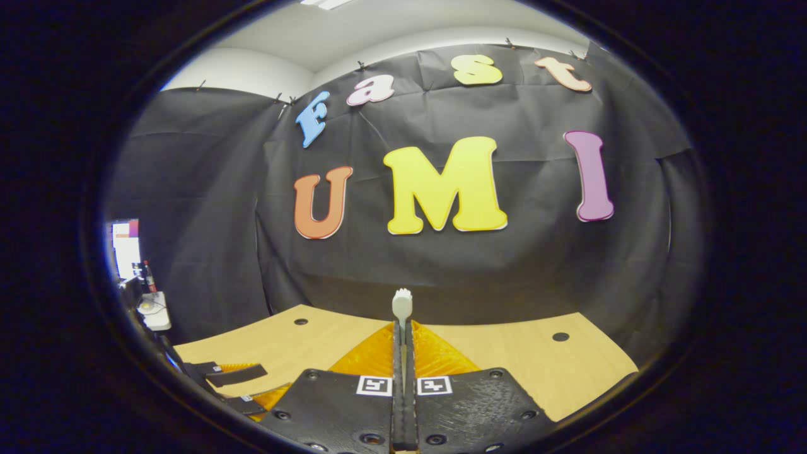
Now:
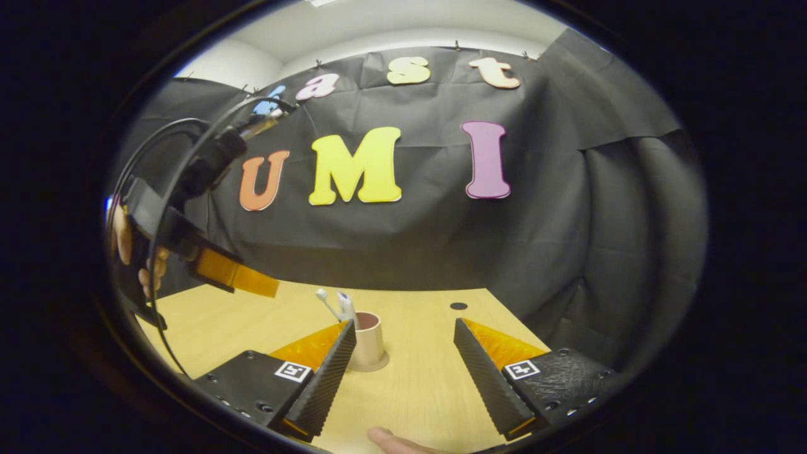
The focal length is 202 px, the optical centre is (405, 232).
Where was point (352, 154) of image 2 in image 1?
[439, 170]
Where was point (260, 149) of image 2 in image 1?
[313, 165]
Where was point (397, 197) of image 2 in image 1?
[503, 223]
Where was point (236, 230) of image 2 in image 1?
[293, 260]
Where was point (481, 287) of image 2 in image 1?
[575, 312]
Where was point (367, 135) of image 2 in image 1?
[455, 147]
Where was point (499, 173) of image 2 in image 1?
[604, 190]
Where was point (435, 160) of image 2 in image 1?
[541, 177]
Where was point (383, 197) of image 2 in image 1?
[486, 224]
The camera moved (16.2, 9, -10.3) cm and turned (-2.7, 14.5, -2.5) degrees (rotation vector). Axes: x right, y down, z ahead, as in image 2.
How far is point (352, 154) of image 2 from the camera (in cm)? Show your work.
Match in image 1: (439, 170)
Lens distortion: too large to triangulate
Estimated depth ≈ 69.0 cm
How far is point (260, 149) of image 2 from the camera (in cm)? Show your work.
Match in image 1: (313, 165)
Lens distortion: too large to triangulate
Estimated depth ≈ 75.4 cm
